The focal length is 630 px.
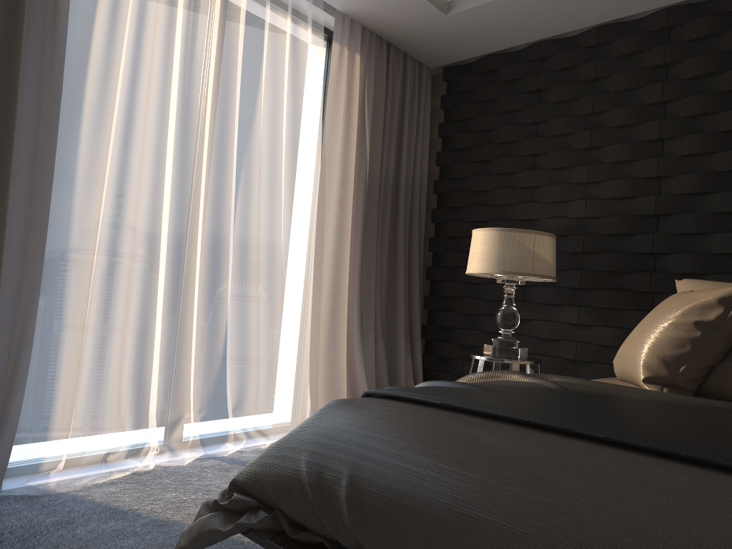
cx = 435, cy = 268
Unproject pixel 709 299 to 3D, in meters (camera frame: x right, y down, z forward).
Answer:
(0.87, 0.10, 1.99)

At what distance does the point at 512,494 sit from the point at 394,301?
9.80 ft

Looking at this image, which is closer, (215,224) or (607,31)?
(215,224)

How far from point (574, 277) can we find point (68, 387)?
2494 mm

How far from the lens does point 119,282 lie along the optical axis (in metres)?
2.66

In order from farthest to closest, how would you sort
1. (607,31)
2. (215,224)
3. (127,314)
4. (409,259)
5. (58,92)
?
(409,259) > (607,31) > (215,224) > (127,314) > (58,92)

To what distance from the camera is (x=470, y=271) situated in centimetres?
315

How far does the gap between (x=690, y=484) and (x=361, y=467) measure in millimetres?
678

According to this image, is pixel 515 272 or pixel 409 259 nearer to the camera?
pixel 515 272

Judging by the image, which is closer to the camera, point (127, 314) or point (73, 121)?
point (73, 121)

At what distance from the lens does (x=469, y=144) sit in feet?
13.7

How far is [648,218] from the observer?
129 inches

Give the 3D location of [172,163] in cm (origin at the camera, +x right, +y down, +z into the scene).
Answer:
(-122, -49, 292)

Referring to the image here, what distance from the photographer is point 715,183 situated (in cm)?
305

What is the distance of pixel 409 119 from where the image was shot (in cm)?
428

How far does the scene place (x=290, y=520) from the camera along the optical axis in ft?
4.94

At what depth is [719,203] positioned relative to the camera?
3030mm

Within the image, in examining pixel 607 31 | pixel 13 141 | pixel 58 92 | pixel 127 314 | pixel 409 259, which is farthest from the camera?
pixel 409 259

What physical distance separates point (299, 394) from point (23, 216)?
1.76 metres

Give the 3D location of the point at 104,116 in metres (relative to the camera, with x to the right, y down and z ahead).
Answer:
(-1.35, -0.62, 2.57)

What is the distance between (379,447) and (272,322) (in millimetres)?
2125

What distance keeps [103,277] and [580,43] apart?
2813 mm

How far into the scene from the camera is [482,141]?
412cm
